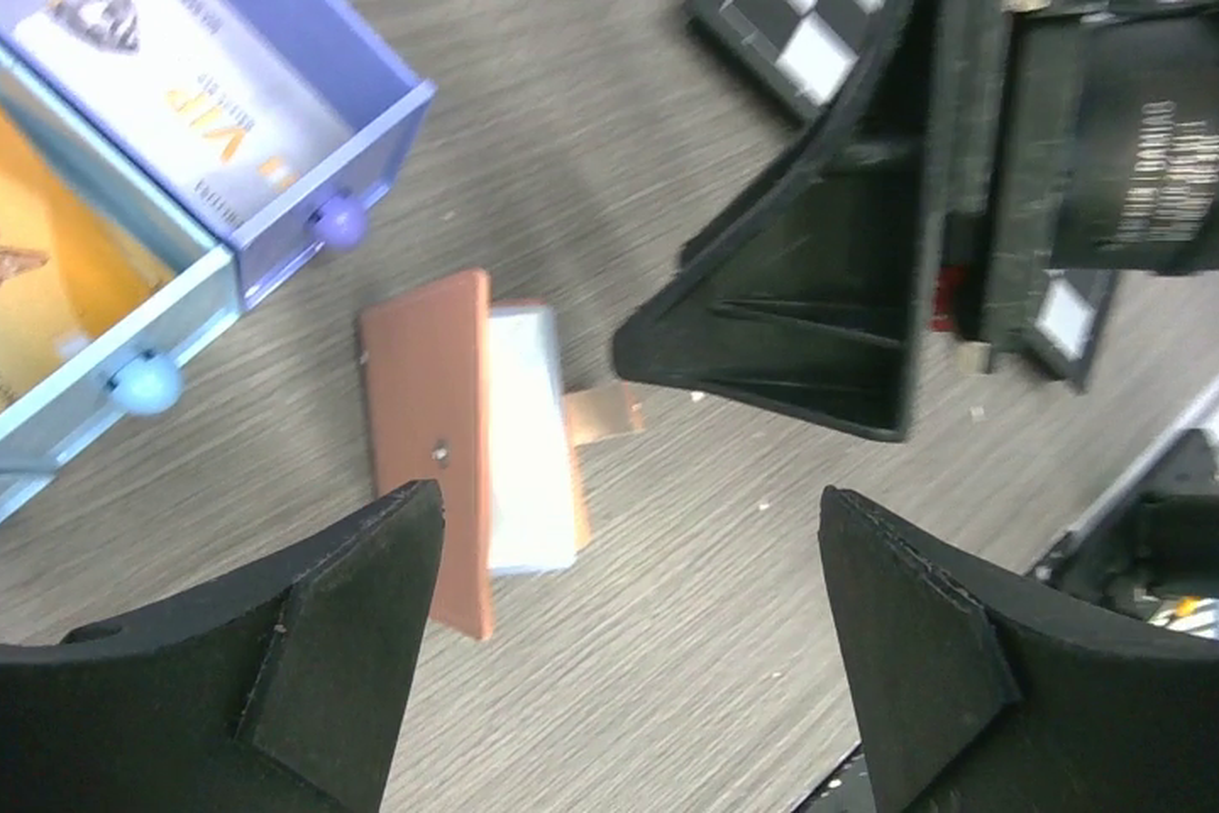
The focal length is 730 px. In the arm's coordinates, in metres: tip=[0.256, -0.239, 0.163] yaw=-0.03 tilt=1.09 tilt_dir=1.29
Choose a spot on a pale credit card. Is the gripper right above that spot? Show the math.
Pale credit card: pixel (165, 63)
Spot straight below the gripper: (462, 511)
Gap right in the image ≈ -0.108 m
Gap up in the image ≈ 0.140 m
Image right, in the arm's axes = (cos(yaw), sin(yaw)) = (cos(-0.03), sin(-0.03)) = (1.000, -0.030)
Image up, in the arm's axes = (-sin(yaw), cos(yaw)) = (0.030, 1.000)
Move = gap right · image right + gap up · image up = -0.108 · (1.000, -0.030) + 0.140 · (0.030, 1.000) = (-0.104, 0.143) m
Target = tip + move = (0.256, -0.239) + (-0.104, 0.143) = (0.152, -0.096) m
Length of the move = √((-0.104)² + 0.143²) = 0.177 m
Lined up (within 0.02 m)? 0.177 ≥ 0.02, so no
